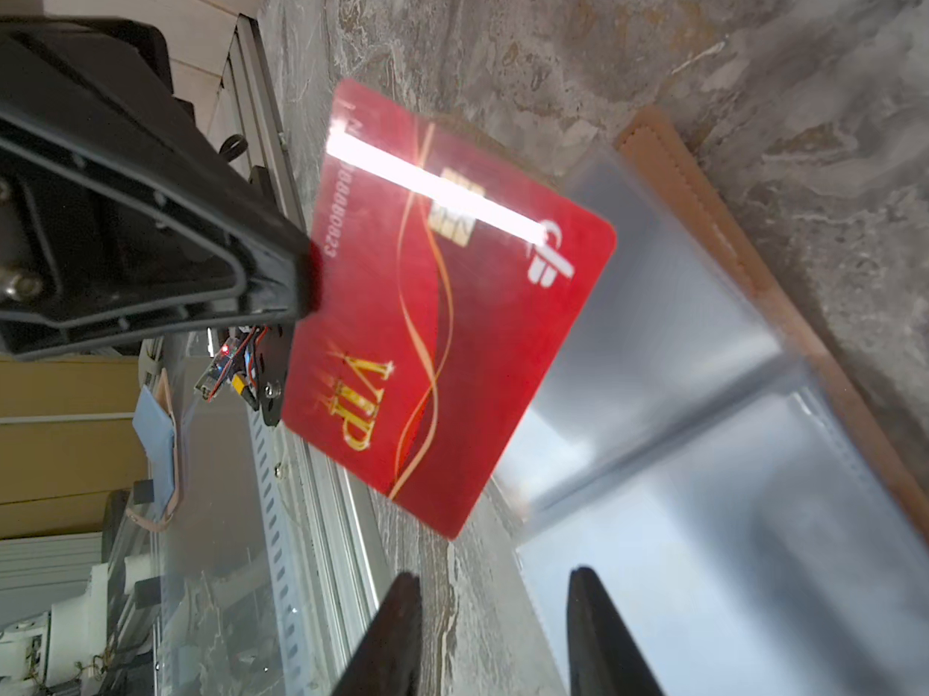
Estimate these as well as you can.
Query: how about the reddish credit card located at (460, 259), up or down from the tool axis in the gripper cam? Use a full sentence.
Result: Going by the hand-eye camera, the hand must shift toward the reddish credit card located at (460, 259) up.
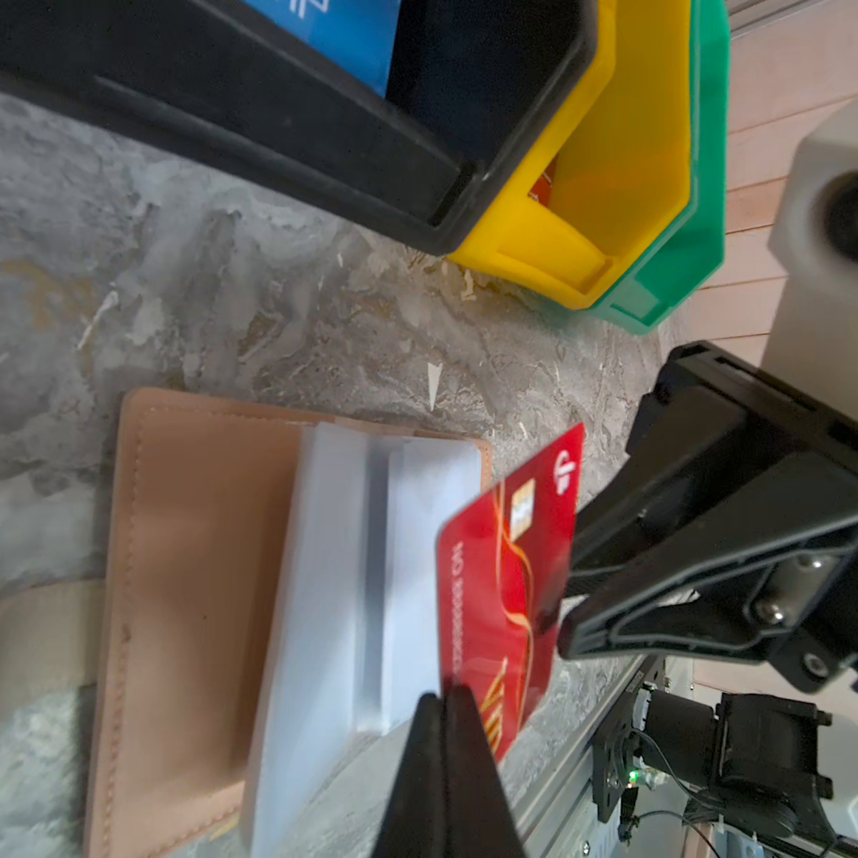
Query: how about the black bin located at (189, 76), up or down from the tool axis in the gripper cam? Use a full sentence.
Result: Going by the hand-eye camera, the hand must shift toward the black bin located at (189, 76) up.
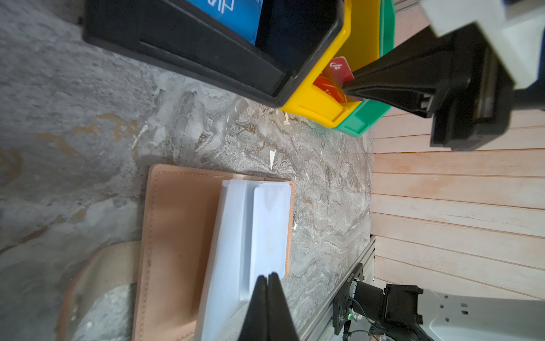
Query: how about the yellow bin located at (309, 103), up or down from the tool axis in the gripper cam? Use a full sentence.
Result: Going by the hand-eye camera, the hand must shift toward the yellow bin located at (309, 103) up.
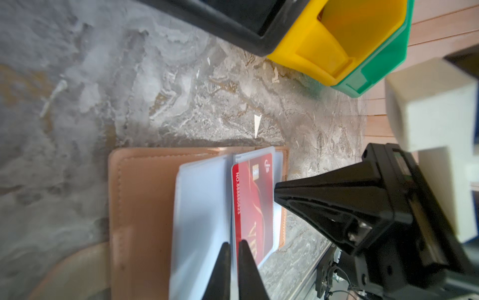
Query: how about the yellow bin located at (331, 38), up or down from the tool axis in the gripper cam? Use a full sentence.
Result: Going by the hand-eye camera, the hand must shift toward the yellow bin located at (331, 38) up.
